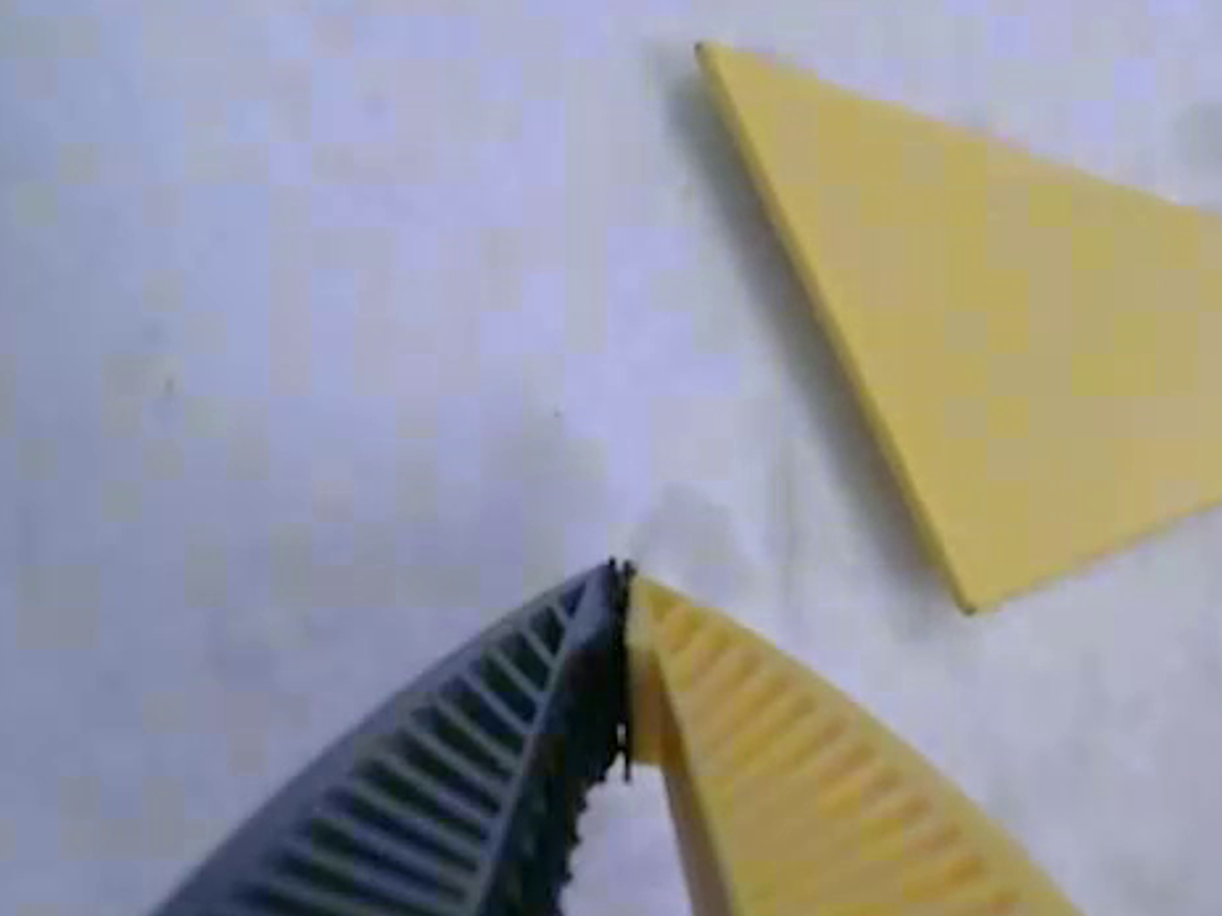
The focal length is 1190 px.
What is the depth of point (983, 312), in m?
0.129
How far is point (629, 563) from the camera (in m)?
0.133
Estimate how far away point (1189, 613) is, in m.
0.138
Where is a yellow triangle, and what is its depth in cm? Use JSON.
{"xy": [1080, 357], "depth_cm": 12.8}
